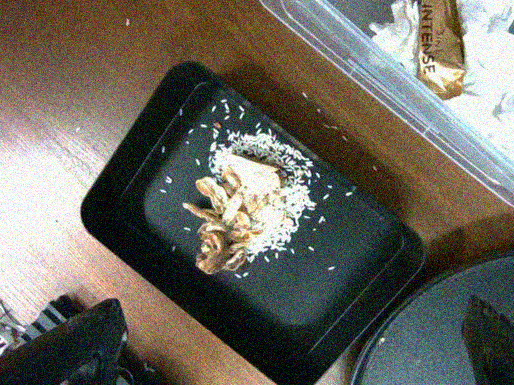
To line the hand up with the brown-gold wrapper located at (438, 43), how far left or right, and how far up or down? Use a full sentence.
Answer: The planar move that aligns the end effector with the brown-gold wrapper located at (438, 43) is 112 millimeters right and 59 millimeters up.
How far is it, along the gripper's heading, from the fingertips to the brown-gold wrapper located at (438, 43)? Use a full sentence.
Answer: The forward offset of the brown-gold wrapper located at (438, 43) from the gripper's fingertips along the gripper's pointing direction is 228 millimeters.
